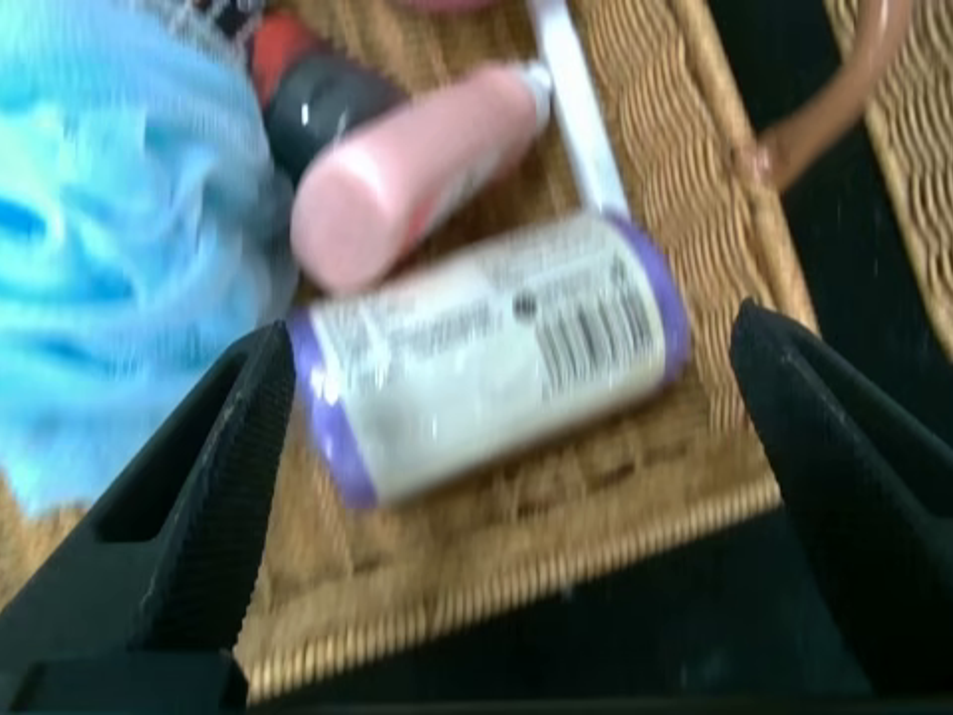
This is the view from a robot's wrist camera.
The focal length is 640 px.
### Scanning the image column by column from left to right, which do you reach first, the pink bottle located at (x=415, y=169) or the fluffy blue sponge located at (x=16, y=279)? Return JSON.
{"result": "the fluffy blue sponge"}

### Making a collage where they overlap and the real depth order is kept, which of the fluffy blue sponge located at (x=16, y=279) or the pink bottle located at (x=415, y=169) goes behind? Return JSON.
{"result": "the pink bottle"}

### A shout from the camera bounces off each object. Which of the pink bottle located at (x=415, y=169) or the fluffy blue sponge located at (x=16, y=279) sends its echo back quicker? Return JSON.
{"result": "the fluffy blue sponge"}

